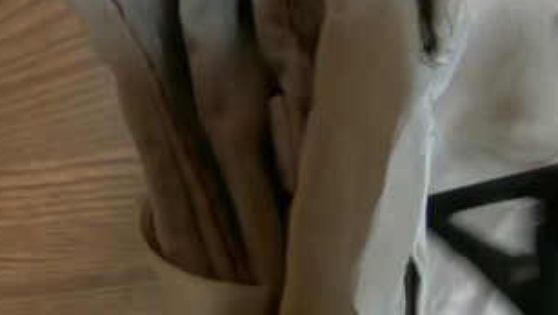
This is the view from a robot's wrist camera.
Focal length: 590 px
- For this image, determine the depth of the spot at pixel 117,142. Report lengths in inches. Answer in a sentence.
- In camera coordinates, the spot at pixel 117,142 has a depth of 14 in.
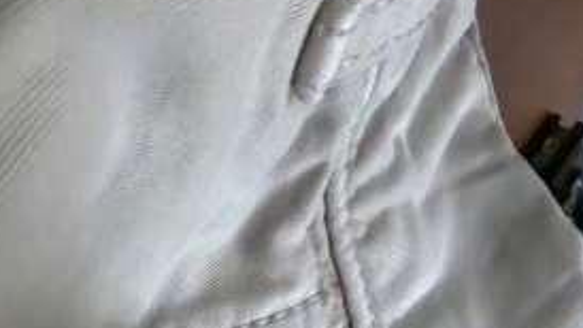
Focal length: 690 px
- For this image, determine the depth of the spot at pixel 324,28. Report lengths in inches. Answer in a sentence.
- In camera coordinates, the spot at pixel 324,28 has a depth of 5 in.
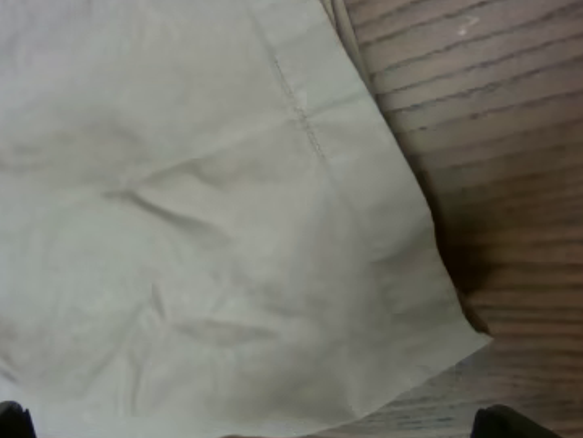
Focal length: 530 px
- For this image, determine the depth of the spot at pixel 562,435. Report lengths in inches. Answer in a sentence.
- In camera coordinates, the spot at pixel 562,435 has a depth of 9 in.
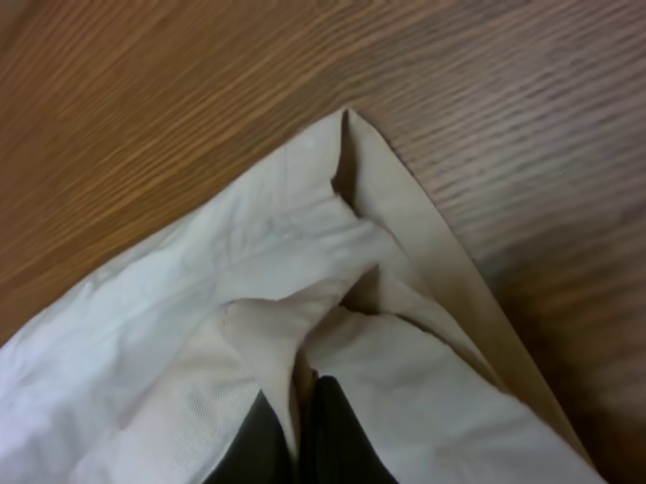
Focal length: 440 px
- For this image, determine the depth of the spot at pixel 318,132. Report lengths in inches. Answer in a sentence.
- In camera coordinates, the spot at pixel 318,132 has a depth of 8 in.
